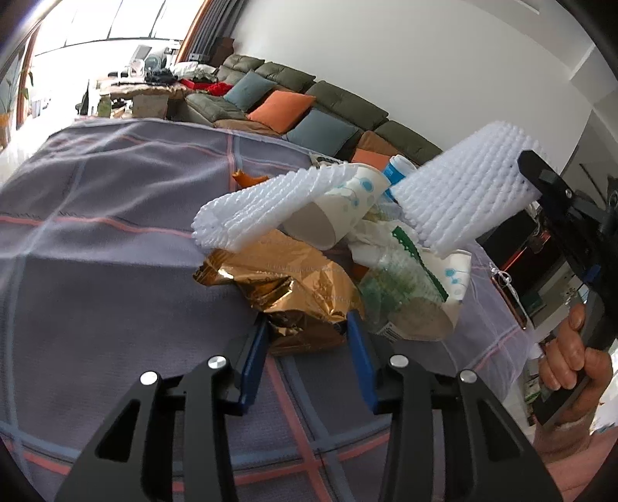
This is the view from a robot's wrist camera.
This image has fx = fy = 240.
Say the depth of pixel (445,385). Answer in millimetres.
64 millimetres.

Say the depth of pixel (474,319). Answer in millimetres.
253 millimetres.

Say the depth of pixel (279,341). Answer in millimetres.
109 millimetres.

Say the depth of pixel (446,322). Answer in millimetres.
142 millimetres.

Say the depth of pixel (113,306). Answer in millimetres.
85 millimetres.

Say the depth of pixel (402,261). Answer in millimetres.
137 millimetres.

